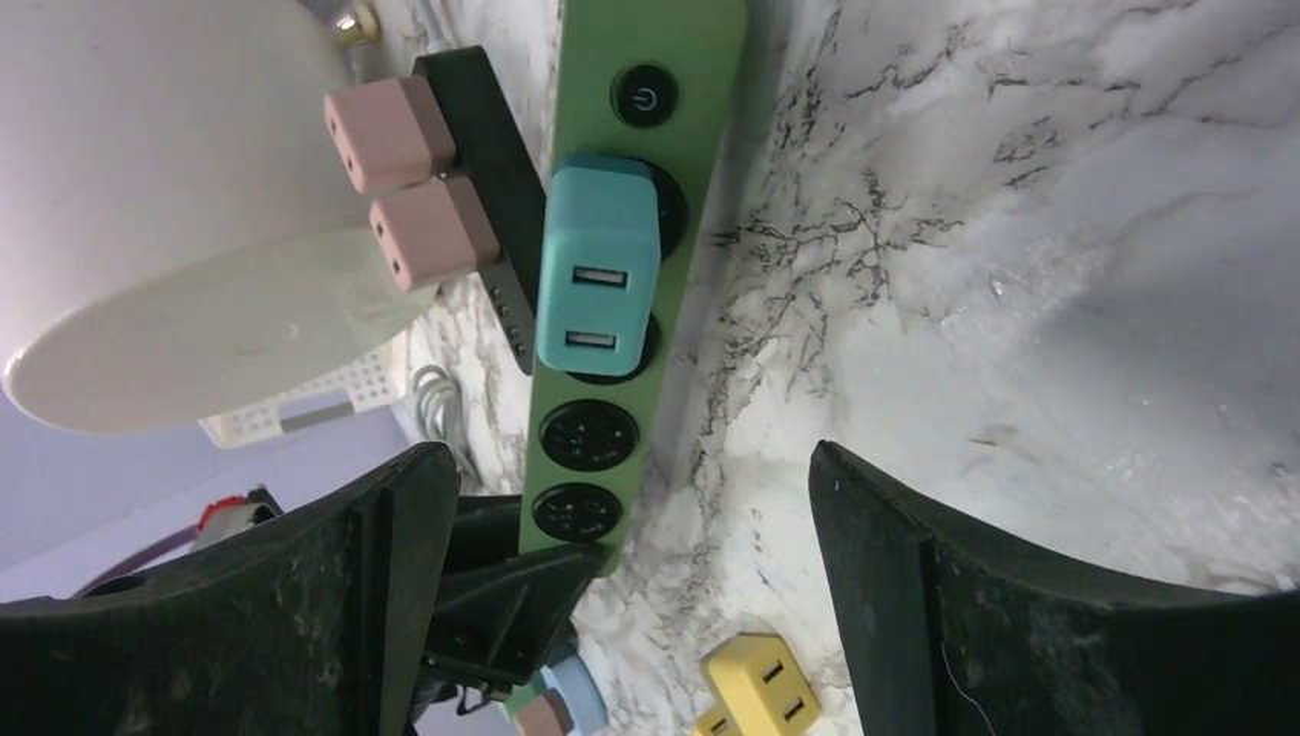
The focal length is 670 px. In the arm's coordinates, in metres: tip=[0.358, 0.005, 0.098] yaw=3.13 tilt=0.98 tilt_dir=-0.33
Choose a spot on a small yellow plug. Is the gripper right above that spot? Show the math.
Small yellow plug: at (756, 678)
Going straight down, the gripper lands at: (878, 337)
Error right in the image: about -0.012 m
Error up in the image: about -0.174 m
Image right, in the arm's axes = (cos(yaw), sin(yaw)) = (cos(3.13), sin(3.13)) = (-1.000, 0.012)
Image up, in the arm's axes = (-sin(yaw), cos(yaw)) = (-0.012, -1.000)
Move = error right * image right + error up * image up = -0.012 * (-1.000, 0.012) + (-0.174) * (-0.012, -1.000) = (0.014, 0.174) m
New position = tip + move = (0.358, 0.005) + (0.014, 0.174) = (0.372, 0.179) m
Length of the move = sqrt(0.014^2 + 0.174^2) = 0.175 m
Lined up (within 0.02 m)? 0.175 >= 0.02, so no
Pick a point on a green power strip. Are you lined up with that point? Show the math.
Green power strip: at (633, 39)
Going straight down, the gripper lands at: (878, 337)
Error right in the image: about -0.054 m
Error up in the image: about 0.075 m
Image right, in the arm's axes = (cos(yaw), sin(yaw)) = (cos(3.13), sin(3.13)) = (-1.000, 0.012)
Image up, in the arm's axes = (-sin(yaw), cos(yaw)) = (-0.012, -1.000)
Move = error right * image right + error up * image up = -0.054 * (-1.000, 0.012) + 0.075 * (-0.012, -1.000) = (0.053, -0.076) m
New position = tip + move = (0.358, 0.005) + (0.053, -0.076) = (0.411, -0.071) m
Length of the move = sqrt(0.053^2 + (-0.076)^2) = 0.093 m
Lined up (within 0.02 m)? 0.093 >= 0.02, so no
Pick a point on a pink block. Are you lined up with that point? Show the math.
Pink block: at (390, 134)
Going straight down, the gripper lands at: (878, 337)
Error right in the image: about -0.217 m
Error up in the image: about 0.020 m
Image right, in the arm's axes = (cos(yaw), sin(yaw)) = (cos(3.13), sin(3.13)) = (-1.000, 0.012)
Image up, in the arm's axes = (-sin(yaw), cos(yaw)) = (-0.012, -1.000)
Move = error right * image right + error up * image up = -0.217 * (-1.000, 0.012) + 0.020 * (-0.012, -1.000) = (0.217, -0.023) m
New position = tip + move = (0.358, 0.005) + (0.217, -0.023) = (0.575, -0.018) m
Length of the move = sqrt(0.217^2 + (-0.023)^2) = 0.218 m
Lined up (within 0.02 m)? 0.218 >= 0.02, so no
